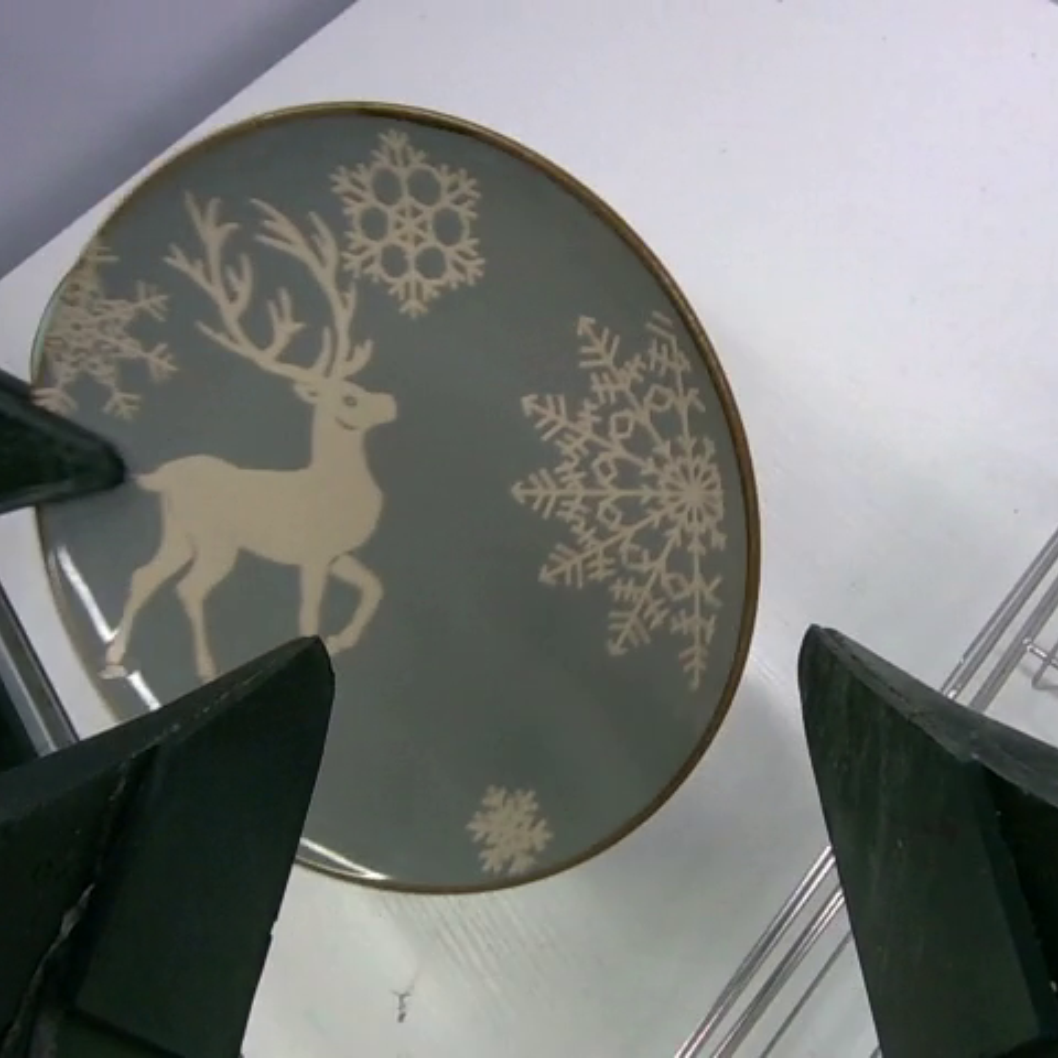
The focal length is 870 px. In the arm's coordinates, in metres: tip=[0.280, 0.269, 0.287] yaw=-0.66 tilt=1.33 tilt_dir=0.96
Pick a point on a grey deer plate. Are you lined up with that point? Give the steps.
Grey deer plate: pixel (411, 402)
Spot straight below the gripper: (616, 717)
Error right in the picture ≈ -0.045 m
Error up in the picture ≈ 0.075 m
Picture right, in the arm's axes = (cos(yaw), sin(yaw)) = (cos(-0.66), sin(-0.66)) = (0.790, -0.613)
Picture up, in the arm's axes = (-sin(yaw), cos(yaw)) = (0.613, 0.790)
Move = error right · picture right + error up · picture up = -0.045 · (0.790, -0.613) + 0.075 · (0.613, 0.790) = (0.010, 0.087) m
Goal = tip + move = (0.280, 0.269) + (0.010, 0.087) = (0.290, 0.356) m
Distance to move = √(0.010² + 0.087²) = 0.088 m
Lined up (within 0.02 m)? 0.088 ≥ 0.02, so no
